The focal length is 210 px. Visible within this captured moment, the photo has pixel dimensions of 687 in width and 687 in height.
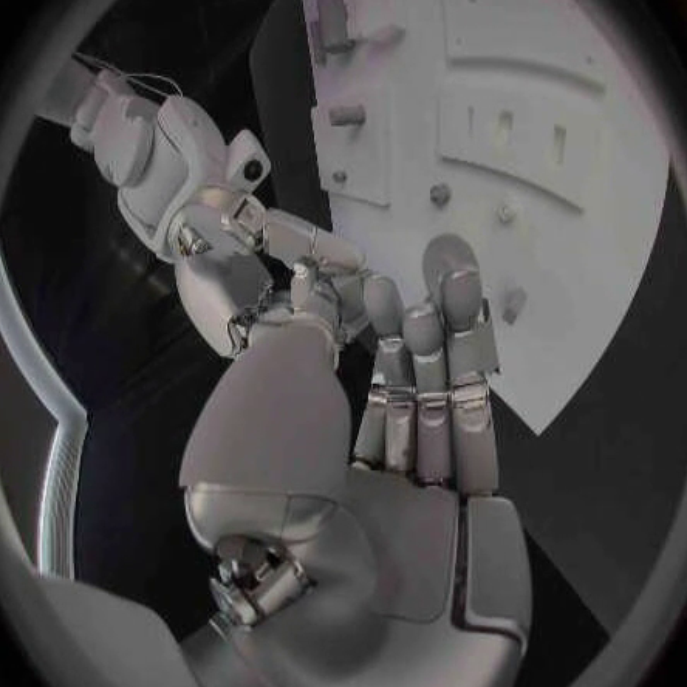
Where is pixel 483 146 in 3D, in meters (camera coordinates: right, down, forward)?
(0.098, -0.113, 0.104)

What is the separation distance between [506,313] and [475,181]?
87 mm

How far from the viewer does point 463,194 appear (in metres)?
0.143

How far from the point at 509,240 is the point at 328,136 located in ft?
0.801

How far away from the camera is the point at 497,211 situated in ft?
0.408

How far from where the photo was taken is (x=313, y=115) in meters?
0.235

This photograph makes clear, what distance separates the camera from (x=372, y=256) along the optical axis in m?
0.298

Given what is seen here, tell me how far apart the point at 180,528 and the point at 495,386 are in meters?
0.956

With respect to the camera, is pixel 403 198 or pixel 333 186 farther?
pixel 333 186

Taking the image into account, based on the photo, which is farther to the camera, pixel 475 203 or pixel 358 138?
pixel 358 138

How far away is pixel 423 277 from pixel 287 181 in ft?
1.425

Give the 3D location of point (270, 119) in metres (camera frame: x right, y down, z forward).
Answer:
(-0.183, -0.443, 0.390)

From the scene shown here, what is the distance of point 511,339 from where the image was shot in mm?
156

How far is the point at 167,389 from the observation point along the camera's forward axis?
0.976 metres

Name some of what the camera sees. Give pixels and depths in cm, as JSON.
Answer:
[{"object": "gear", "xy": [441, 257], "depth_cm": 17.8}]

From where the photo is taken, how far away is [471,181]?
0.132m

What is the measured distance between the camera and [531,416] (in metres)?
0.154

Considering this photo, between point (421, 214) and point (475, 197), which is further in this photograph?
point (421, 214)
